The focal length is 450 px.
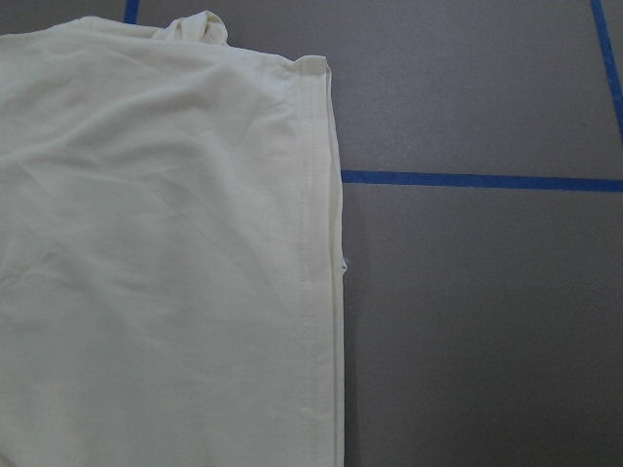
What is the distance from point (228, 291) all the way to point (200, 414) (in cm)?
7.5

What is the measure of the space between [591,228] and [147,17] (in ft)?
1.241

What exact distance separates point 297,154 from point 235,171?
4.7 cm

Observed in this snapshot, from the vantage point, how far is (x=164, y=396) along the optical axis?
0.879 ft

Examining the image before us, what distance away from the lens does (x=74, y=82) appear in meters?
0.330

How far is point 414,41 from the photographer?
36.8 cm

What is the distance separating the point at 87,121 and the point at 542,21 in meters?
0.378

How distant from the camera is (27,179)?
0.310 metres

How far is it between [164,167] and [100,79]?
3.35 inches

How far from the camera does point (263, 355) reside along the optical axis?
28.2 centimetres

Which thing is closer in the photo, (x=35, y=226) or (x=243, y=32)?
(x=35, y=226)

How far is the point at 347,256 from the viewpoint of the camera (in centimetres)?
31.0

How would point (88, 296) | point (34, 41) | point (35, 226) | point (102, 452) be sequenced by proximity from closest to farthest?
1. point (102, 452)
2. point (88, 296)
3. point (35, 226)
4. point (34, 41)

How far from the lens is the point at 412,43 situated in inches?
14.46

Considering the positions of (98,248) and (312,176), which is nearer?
(98,248)

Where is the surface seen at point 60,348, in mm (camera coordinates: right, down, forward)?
(-148, 69, 264)

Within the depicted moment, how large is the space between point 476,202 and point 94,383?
0.276 meters

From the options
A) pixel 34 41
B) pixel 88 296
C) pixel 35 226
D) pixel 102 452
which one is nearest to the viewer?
pixel 102 452

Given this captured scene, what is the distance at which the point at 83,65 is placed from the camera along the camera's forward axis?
0.330 metres

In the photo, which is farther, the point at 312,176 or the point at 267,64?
the point at 267,64

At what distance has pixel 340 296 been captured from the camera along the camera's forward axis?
297mm

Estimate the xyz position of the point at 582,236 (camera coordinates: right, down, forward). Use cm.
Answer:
(19.4, 0.3, 32.3)

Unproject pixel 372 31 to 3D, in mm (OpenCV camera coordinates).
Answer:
(49, -164, 369)
